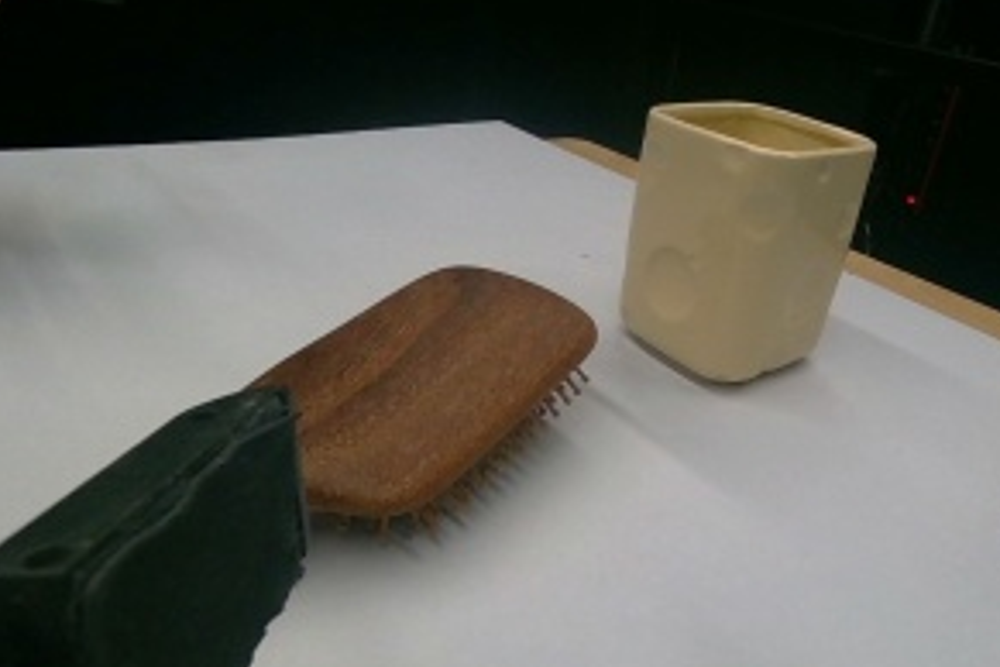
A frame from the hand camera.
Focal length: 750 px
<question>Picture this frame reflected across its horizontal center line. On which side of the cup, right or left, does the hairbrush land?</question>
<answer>Left.</answer>
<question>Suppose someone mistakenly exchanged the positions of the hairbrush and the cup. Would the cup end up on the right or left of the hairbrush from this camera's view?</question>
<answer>Left.</answer>
